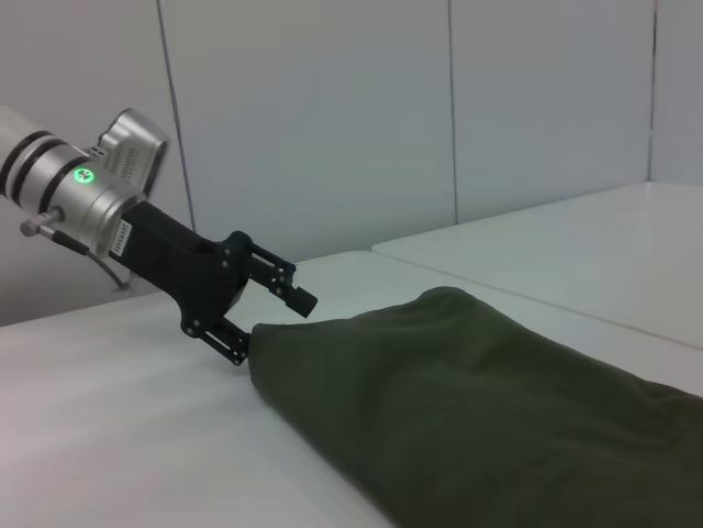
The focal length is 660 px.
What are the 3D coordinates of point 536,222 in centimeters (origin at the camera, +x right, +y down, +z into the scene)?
(26.1, -6.2, 97.5)

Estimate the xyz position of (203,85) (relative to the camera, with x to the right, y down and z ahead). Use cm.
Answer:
(-19.2, -22.4, 83.2)

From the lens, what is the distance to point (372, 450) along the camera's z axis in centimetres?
39.2

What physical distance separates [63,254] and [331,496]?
562 mm

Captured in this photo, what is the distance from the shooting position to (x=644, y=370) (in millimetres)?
468

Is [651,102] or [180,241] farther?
[651,102]

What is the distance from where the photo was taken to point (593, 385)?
44.4cm

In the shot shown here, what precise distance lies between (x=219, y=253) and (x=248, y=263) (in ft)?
0.076

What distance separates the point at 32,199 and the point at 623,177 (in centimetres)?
99.2

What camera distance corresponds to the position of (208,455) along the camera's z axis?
407 millimetres

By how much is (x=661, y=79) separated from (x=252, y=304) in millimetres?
845

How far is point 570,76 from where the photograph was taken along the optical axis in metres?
1.083

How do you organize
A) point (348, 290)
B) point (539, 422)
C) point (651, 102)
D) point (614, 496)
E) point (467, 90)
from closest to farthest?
1. point (614, 496)
2. point (539, 422)
3. point (348, 290)
4. point (467, 90)
5. point (651, 102)

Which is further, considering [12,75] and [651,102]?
[651,102]

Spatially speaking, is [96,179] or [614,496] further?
[96,179]

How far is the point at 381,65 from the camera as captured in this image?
3.060 ft

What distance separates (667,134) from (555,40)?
0.918ft

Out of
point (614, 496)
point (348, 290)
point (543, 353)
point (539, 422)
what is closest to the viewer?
point (614, 496)

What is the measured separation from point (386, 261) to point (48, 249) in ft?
1.306

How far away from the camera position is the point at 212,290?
498 mm

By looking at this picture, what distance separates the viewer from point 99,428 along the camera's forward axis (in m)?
0.456

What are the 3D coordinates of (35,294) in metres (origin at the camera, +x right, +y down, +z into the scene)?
(-0.375, 0.034, 0.780)

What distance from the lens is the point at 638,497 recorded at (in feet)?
1.068
